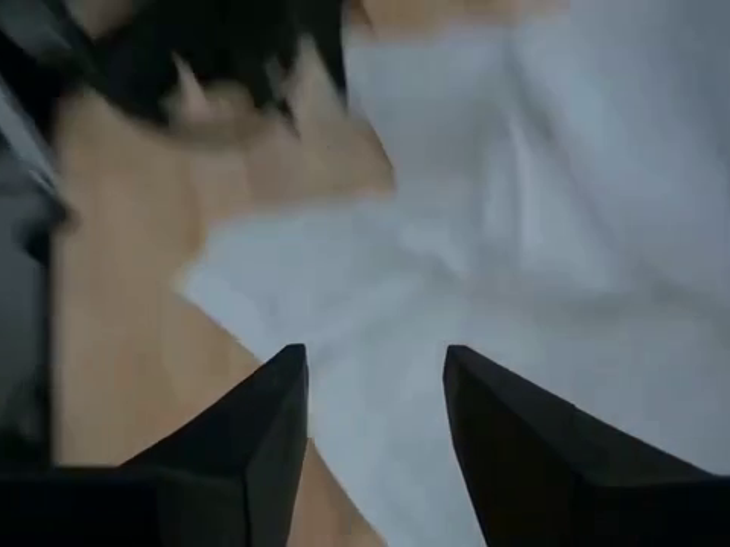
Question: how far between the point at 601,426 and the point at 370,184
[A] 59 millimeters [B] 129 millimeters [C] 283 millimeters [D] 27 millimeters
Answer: [C]

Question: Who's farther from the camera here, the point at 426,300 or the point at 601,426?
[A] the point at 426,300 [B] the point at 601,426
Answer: [A]

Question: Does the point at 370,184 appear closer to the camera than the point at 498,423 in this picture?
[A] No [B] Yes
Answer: [A]

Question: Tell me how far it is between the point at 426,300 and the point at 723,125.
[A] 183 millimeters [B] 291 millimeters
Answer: [A]

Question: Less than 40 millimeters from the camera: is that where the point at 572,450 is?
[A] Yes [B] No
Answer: [B]

